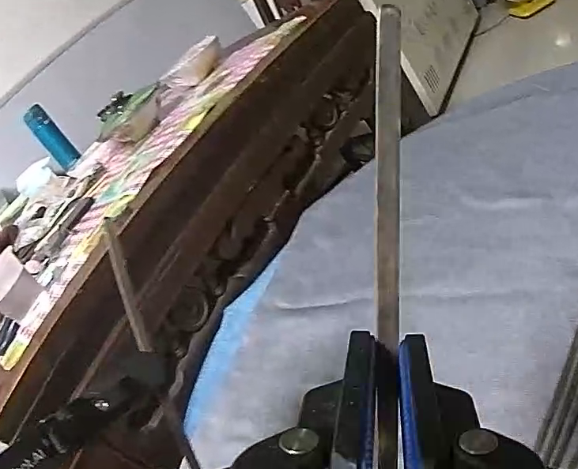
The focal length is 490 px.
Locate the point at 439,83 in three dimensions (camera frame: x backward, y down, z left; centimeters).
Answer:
(-195.0, -65.5, -63.3)

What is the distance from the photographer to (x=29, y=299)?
0.570 m

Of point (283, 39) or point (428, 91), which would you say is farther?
point (428, 91)

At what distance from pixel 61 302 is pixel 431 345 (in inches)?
16.59

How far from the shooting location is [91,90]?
1.568 metres

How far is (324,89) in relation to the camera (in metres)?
0.843

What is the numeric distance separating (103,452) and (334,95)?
695mm

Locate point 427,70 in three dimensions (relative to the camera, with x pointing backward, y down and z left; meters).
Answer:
(-1.879, -0.684, -0.559)

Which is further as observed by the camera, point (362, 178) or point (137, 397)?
point (362, 178)

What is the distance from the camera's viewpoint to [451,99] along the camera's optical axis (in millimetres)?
2010

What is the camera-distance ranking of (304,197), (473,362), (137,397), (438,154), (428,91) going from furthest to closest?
(428,91), (304,197), (438,154), (473,362), (137,397)

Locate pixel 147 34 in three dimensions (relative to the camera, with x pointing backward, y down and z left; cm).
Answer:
(-172.7, -76.1, 57.7)

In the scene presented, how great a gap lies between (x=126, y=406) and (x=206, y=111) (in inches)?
23.32

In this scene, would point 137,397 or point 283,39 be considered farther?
point 283,39

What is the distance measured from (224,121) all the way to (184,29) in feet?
4.560

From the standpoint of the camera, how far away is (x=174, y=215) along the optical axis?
24.78 inches

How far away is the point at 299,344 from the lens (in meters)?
0.543

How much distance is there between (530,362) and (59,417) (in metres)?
0.338

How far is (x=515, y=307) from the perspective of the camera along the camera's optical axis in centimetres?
39.5

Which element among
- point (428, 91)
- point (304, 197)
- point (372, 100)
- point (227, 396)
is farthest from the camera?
point (428, 91)

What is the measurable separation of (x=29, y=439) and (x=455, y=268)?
421 mm

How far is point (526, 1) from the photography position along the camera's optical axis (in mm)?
2251

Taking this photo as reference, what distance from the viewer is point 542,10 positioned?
7.174 feet
